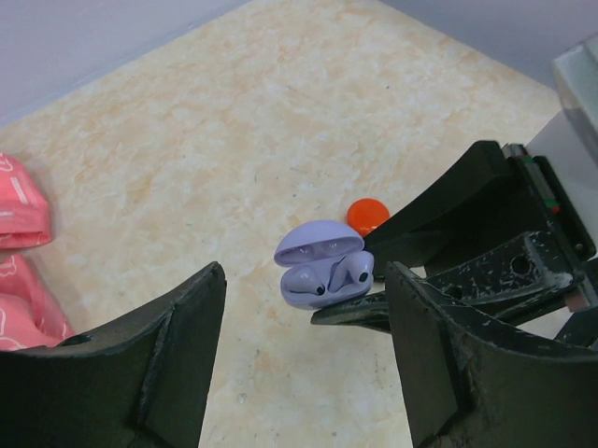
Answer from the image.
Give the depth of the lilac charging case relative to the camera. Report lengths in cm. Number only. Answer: 18.6
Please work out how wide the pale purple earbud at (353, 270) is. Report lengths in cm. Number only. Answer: 1.3
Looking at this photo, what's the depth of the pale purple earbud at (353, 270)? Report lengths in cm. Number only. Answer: 18.1
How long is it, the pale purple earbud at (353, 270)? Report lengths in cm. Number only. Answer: 2.2
